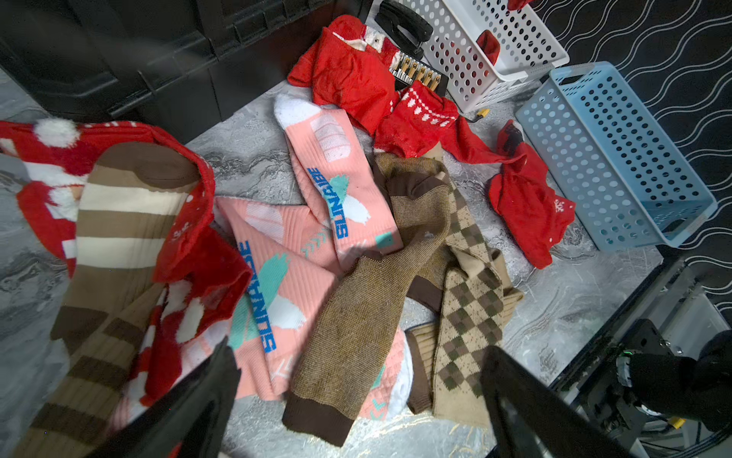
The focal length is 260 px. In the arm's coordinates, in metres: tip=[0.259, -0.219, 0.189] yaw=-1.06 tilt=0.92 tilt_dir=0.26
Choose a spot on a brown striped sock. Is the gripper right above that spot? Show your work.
Brown striped sock: at (143, 178)
Spot straight below the gripper: (309, 347)
Offset right in the picture ≈ -0.147 m
Offset up in the picture ≈ 0.120 m
Picture right, in the arm's axes = (cos(yaw), sin(yaw)) = (cos(-1.06), sin(-1.06)) = (0.489, -0.872)
Picture up, in the arm's axes = (-sin(yaw), cos(yaw)) = (0.872, 0.489)
Move = offset right × picture right + offset up × picture up = -0.147 × (0.489, -0.872) + 0.120 × (0.872, 0.489) = (0.033, 0.187) m
Goal = tip + move = (0.259, -0.219) + (0.033, 0.187) = (0.292, -0.032) m
Length of the move = √(0.033² + 0.187²) = 0.190 m
Lined up (within 0.02 m)? 0.190 ≥ 0.02, so no
